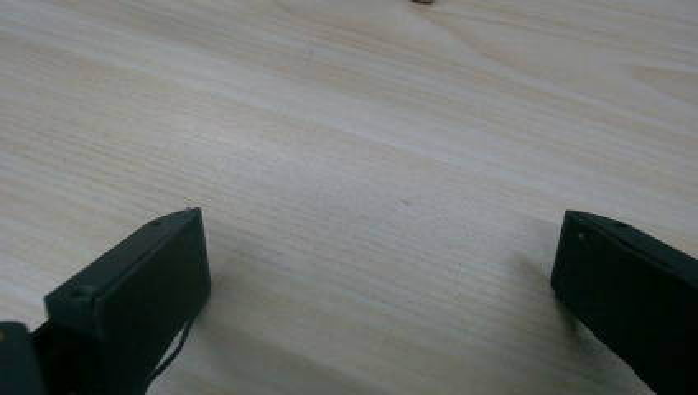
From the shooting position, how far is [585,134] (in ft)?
0.395

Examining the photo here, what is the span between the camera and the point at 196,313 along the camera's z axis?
88 millimetres

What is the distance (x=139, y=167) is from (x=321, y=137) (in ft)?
0.194

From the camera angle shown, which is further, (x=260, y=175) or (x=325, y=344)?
(x=260, y=175)

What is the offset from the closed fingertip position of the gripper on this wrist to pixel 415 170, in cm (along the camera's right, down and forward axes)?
(1.3, -1.5, 0.1)

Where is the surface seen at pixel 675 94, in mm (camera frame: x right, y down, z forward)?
(118, -37, 129)

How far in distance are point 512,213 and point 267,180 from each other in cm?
7.5

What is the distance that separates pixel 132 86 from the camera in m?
0.129

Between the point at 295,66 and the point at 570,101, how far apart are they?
0.329ft

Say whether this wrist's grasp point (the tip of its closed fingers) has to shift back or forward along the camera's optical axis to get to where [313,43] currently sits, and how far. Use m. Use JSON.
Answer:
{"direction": "forward", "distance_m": 0.027}

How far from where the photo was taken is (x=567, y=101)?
127 millimetres

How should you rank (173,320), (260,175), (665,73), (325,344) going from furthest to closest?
1. (665,73)
2. (260,175)
3. (325,344)
4. (173,320)

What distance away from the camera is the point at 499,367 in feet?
0.290

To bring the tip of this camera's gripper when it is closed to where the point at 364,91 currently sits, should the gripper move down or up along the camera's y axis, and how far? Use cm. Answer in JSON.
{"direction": "up", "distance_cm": 4.5}

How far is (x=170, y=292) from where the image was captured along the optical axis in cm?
6.8

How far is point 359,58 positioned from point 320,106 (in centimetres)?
2.7

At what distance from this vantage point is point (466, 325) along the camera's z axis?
0.093m

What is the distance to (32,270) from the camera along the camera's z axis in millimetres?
99

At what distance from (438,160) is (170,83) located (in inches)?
3.93

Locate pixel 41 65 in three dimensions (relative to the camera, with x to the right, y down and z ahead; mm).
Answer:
(-115, -50, 134)

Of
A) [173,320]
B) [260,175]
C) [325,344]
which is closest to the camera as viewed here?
[173,320]

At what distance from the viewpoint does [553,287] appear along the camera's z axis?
96mm

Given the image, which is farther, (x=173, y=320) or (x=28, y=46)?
(x=28, y=46)

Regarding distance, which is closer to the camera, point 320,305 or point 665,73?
point 320,305

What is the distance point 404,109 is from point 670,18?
0.123m

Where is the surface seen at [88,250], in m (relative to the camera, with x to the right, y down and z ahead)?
(-0.074, 0.015, 0.101)

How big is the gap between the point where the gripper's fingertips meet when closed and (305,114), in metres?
0.044
